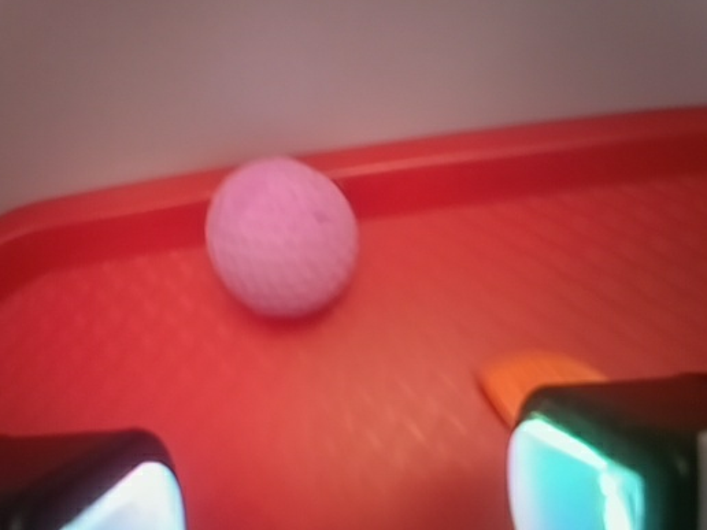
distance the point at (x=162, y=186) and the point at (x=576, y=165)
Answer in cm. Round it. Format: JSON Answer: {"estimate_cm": 14}
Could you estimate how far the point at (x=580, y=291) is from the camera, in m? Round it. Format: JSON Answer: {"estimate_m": 0.13}
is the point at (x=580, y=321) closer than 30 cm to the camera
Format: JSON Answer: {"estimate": true}
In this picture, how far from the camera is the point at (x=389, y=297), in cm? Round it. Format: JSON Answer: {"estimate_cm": 13}
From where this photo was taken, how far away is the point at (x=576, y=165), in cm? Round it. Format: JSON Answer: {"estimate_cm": 15}
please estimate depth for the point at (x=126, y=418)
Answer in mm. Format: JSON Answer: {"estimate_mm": 121}
